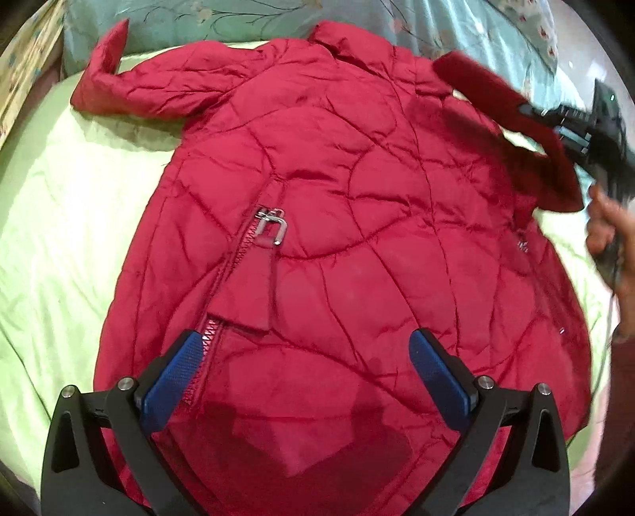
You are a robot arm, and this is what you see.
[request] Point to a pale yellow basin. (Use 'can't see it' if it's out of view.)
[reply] can't see it
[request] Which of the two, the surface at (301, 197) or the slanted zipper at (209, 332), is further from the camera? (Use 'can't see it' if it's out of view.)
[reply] the surface at (301, 197)
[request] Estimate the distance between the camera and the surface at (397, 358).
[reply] 132 mm
